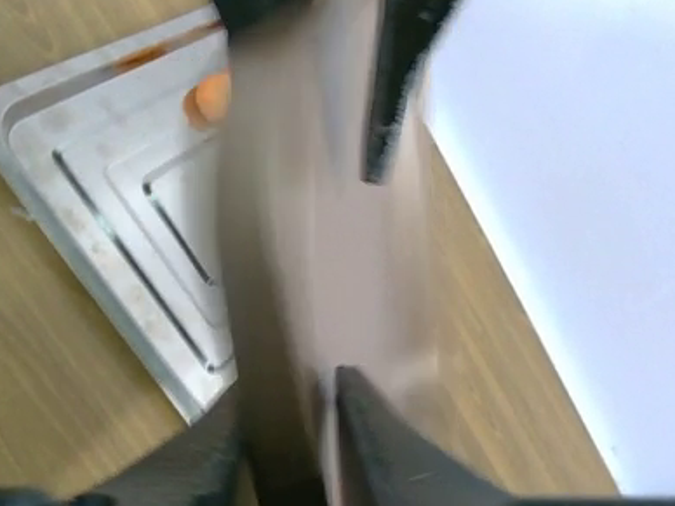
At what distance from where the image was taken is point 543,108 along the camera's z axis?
28.81 inches

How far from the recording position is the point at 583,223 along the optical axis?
750mm

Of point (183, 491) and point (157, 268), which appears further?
point (157, 268)

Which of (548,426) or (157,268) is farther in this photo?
(548,426)

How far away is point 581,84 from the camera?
27.81 inches

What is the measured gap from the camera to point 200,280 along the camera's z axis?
0.489m

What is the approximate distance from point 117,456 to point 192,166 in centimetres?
23.3

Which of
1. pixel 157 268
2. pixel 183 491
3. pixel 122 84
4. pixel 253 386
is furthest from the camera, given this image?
pixel 122 84

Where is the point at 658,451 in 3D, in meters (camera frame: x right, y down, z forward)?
(0.376, 0.233, 0.796)

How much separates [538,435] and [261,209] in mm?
707

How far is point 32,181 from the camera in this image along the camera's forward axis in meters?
0.421

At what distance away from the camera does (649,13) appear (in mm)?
660

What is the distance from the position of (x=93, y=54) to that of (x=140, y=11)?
3.27 inches

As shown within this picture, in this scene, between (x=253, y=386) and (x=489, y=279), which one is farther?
(x=489, y=279)

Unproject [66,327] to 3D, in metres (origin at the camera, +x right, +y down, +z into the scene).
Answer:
(-0.164, 0.045, 0.401)

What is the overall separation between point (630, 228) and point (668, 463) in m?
0.290

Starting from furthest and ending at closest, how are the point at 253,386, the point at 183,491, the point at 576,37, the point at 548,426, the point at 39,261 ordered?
1. the point at 548,426
2. the point at 576,37
3. the point at 39,261
4. the point at 253,386
5. the point at 183,491

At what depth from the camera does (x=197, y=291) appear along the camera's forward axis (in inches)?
18.93

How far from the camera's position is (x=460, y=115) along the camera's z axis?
30.48 inches

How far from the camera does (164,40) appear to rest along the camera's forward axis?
558 millimetres

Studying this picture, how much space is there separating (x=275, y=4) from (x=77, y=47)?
0.406 meters

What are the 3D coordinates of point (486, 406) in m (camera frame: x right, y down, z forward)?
(0.150, 0.156, 0.689)

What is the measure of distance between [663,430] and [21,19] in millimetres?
764
